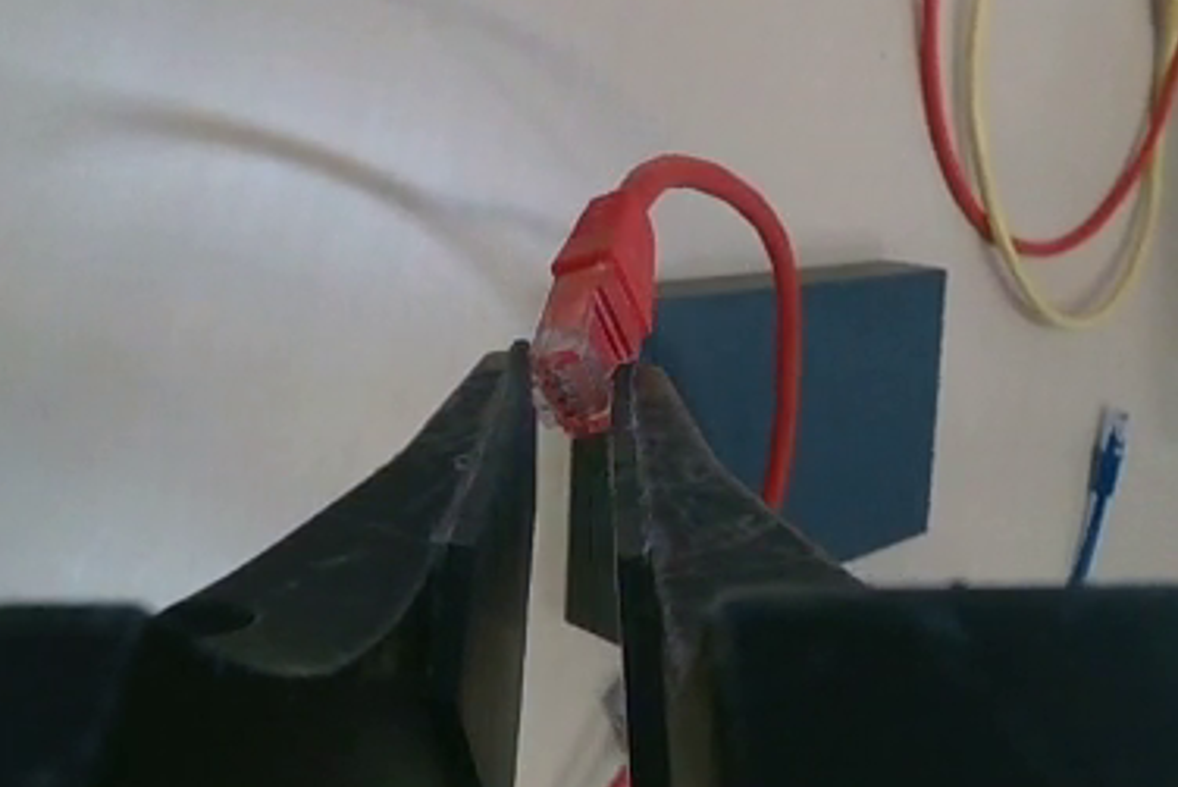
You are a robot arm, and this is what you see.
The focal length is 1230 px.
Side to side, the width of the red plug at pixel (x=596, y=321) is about 1.3 cm.
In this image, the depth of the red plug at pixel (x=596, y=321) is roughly 14.8 cm.
